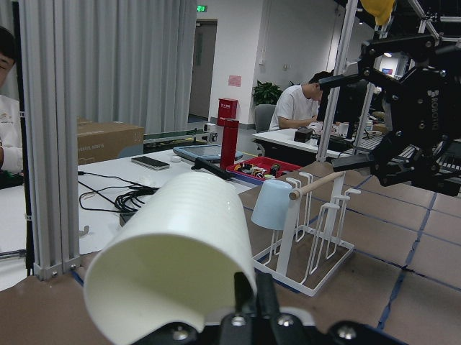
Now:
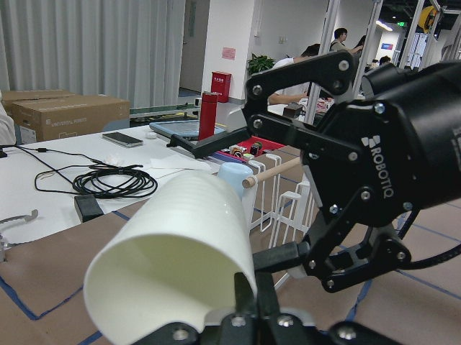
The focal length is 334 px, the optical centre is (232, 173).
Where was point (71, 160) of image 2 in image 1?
[108, 182]
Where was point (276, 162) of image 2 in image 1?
[309, 179]
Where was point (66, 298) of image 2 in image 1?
hidden
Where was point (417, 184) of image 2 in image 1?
moved
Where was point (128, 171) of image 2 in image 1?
hidden
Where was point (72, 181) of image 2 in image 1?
[113, 200]
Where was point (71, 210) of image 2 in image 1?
[117, 226]
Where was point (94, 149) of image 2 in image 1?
[126, 172]
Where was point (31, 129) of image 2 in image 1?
hidden
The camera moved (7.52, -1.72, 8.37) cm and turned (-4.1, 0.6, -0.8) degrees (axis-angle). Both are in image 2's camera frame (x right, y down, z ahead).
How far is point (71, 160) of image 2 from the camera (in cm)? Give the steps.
Match in image 1: (108, 182)
Lens distortion: small
With the camera's turn undone = (108, 182) rotated by (4.1, -0.6, 0.8) degrees = (104, 156)
Disparity in x = 104 - 71 = 33 px
Pixels from centre = 104 - 232 = -128 px
Depth = (focal length * move right - pixels from centre * move ahead) / disparity = (334 * 7.52 - (-128) * 8.37) / 33 = (2511.68 - (-1071.36)) / 33 = 3583.04 / 33 = 108.6 cm
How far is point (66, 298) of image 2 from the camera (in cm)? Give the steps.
Match in image 1: hidden, so can't triangulate
Depth by eye ≈ 45.8 cm
